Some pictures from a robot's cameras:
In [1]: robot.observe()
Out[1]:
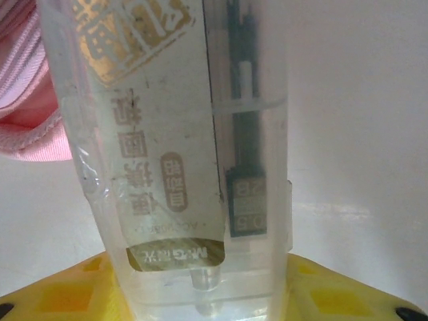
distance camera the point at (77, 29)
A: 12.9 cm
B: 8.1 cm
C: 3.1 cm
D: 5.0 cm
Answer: D
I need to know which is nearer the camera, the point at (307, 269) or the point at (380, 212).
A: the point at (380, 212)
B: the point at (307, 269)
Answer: B
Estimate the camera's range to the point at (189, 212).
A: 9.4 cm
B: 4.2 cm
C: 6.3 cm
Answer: C
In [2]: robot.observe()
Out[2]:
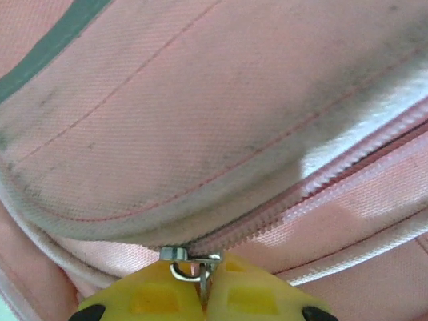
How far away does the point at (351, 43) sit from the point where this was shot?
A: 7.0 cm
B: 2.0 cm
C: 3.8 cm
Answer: A
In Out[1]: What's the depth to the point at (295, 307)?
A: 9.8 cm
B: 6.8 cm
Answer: B
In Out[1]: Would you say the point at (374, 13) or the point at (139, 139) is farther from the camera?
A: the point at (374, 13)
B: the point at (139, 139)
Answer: A
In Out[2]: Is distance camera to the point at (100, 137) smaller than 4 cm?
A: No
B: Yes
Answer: A
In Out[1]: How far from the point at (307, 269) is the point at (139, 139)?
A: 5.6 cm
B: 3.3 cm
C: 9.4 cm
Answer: A
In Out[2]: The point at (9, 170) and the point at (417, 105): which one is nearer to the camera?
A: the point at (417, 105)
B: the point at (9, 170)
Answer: A
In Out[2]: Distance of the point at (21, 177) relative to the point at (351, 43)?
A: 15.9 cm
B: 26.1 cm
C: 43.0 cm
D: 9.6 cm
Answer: D
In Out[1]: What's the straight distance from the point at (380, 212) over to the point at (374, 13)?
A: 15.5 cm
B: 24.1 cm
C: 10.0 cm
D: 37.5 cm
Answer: C
